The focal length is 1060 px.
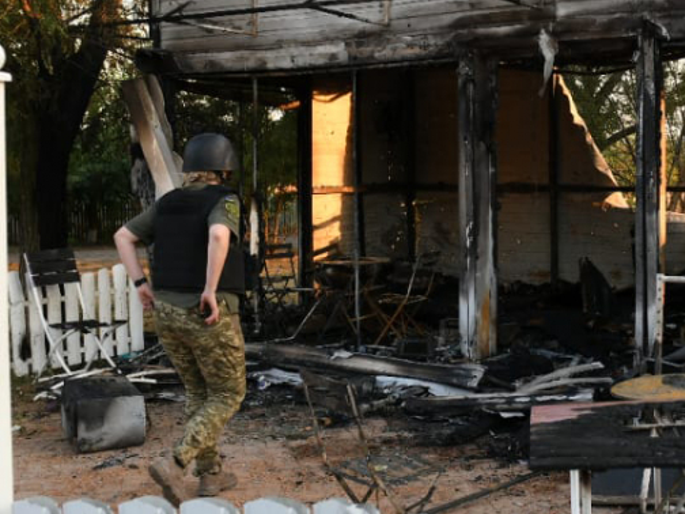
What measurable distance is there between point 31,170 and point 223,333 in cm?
1030

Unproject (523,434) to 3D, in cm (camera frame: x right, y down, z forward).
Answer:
(139, 137, 812)

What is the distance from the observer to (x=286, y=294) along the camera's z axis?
47.2 feet

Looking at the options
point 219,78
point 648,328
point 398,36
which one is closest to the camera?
point 648,328

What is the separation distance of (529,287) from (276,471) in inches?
303

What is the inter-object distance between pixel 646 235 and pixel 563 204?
500cm

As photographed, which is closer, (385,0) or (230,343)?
(230,343)

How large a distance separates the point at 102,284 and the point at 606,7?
236 inches

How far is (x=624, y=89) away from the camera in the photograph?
2475cm

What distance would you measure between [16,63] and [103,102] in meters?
6.45

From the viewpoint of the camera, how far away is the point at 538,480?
6985 mm

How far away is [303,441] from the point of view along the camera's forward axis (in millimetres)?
8371

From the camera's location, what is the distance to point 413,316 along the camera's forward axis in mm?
13430

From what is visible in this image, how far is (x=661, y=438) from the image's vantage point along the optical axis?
3.80 m

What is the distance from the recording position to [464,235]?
10.6 m

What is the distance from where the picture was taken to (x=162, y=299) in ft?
22.2

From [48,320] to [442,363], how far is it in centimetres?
414

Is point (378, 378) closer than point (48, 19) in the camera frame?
Yes

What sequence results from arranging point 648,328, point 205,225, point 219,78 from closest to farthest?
point 205,225 < point 648,328 < point 219,78

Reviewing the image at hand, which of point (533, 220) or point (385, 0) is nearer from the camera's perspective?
point (385, 0)

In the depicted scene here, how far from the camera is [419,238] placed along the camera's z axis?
51.3ft

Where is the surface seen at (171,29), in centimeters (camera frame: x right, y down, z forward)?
(-190, -259, 1242)

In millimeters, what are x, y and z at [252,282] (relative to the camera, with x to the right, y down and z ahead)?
(-1050, 295, 13097)
